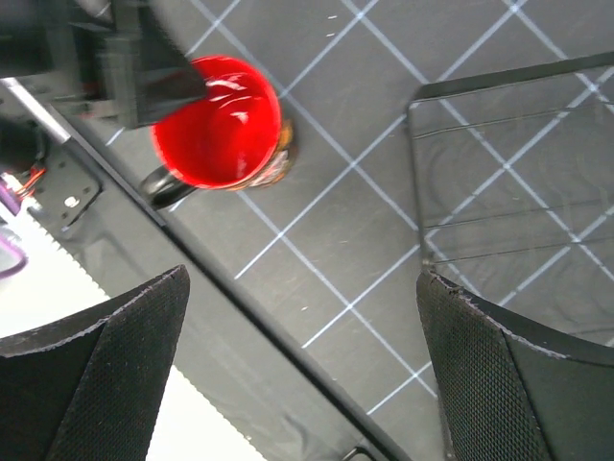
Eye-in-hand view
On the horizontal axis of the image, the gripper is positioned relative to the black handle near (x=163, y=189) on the right.
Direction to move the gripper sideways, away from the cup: right.
